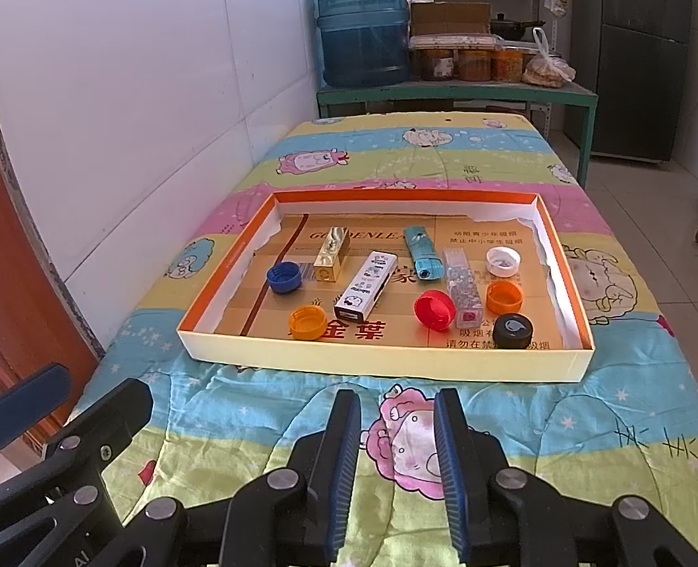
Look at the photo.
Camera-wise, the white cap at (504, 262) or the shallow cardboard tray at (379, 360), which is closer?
shallow cardboard tray
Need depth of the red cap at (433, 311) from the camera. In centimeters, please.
29.8
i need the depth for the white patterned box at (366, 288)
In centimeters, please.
33.0
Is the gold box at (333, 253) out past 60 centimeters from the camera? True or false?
false
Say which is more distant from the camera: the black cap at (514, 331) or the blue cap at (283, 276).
blue cap
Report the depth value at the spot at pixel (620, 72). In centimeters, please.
151.4
